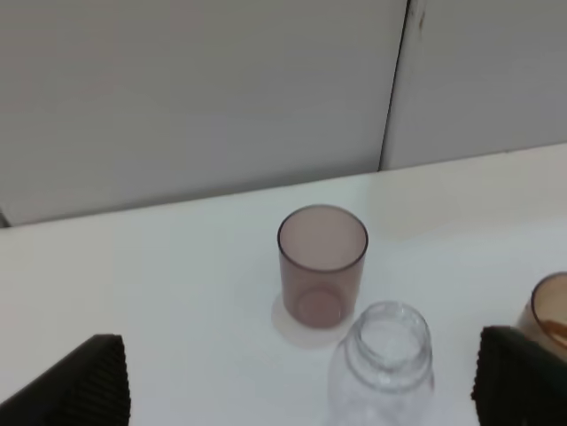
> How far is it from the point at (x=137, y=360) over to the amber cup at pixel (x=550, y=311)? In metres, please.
about 0.308 meters
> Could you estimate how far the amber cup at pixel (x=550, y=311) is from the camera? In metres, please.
about 0.379 meters
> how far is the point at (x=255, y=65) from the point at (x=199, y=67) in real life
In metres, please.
about 0.050 meters
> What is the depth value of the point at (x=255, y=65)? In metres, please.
about 0.490 meters
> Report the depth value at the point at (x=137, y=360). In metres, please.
about 0.426 meters
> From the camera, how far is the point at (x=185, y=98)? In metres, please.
about 0.499 meters
